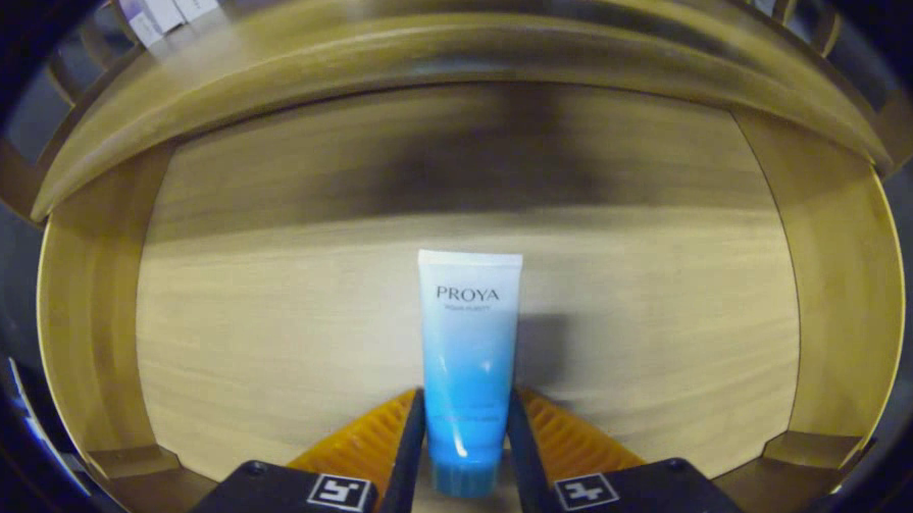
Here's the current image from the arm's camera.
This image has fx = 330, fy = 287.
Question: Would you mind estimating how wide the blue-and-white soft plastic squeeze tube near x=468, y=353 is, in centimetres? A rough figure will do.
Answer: roughly 3 cm

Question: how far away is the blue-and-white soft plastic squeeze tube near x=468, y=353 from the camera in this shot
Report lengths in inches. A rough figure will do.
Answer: roughly 4 in

